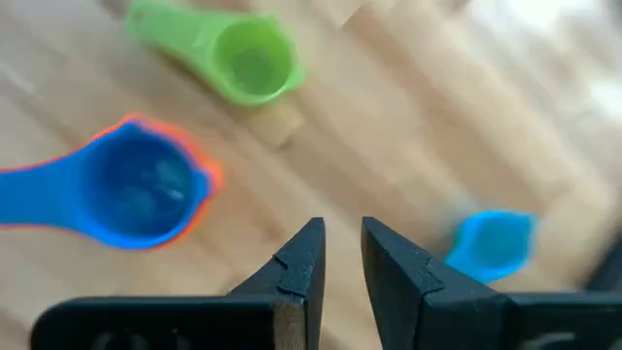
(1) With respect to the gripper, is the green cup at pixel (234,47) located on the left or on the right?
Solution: Left.
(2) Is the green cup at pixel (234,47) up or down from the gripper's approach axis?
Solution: Up.
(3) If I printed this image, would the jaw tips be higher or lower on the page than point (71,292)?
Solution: Higher.
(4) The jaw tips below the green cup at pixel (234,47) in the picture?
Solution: Yes.
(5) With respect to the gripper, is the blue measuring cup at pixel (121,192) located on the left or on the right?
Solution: Left.
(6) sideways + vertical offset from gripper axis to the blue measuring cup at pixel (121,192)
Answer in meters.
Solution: Left by 0.139 m / down by 0.027 m.
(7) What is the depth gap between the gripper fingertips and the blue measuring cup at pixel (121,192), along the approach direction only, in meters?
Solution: ~0.093 m.
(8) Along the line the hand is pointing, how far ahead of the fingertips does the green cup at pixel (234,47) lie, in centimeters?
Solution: ~18.2 cm.
